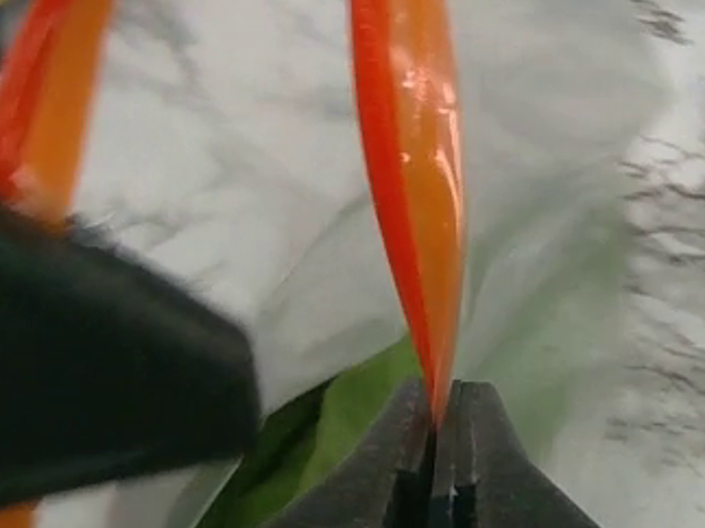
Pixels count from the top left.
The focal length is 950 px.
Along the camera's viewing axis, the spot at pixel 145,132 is 41.2 centimeters out.
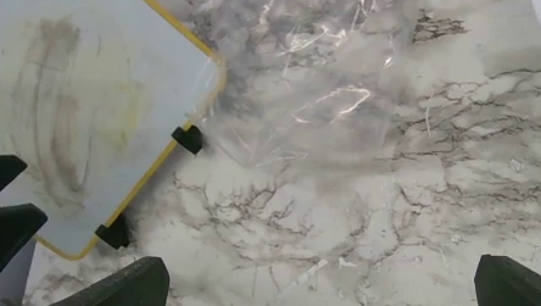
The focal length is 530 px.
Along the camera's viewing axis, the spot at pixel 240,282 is 50.0 centimeters out.
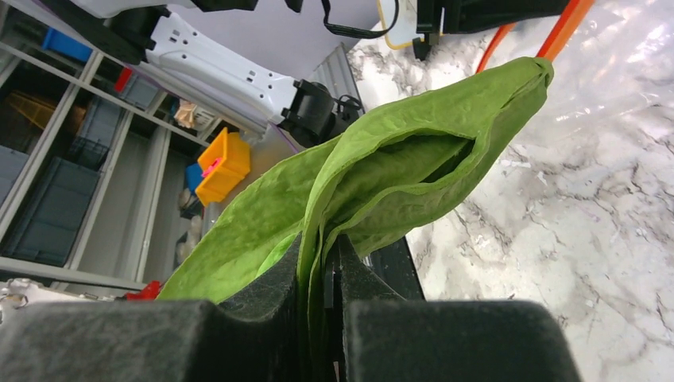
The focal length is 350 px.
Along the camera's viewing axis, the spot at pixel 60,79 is 218.1 centimeters out.
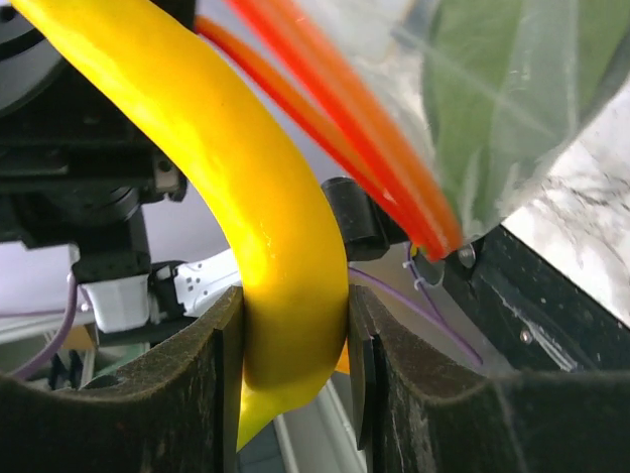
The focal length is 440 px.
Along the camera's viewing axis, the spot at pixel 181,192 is 20.6 centimeters out.
